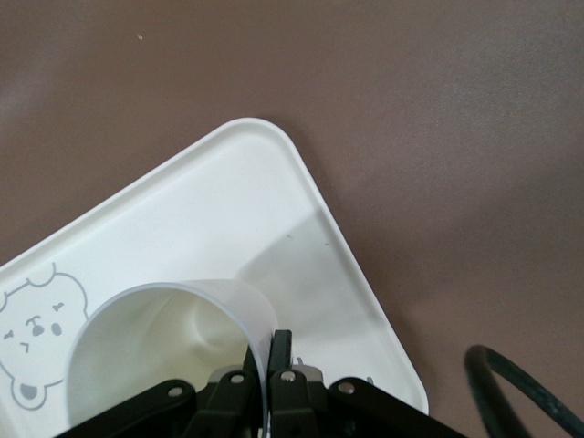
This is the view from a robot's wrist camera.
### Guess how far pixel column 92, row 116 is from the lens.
248 mm.

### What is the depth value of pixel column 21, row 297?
266 mm.

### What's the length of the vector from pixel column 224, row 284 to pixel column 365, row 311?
86 mm.

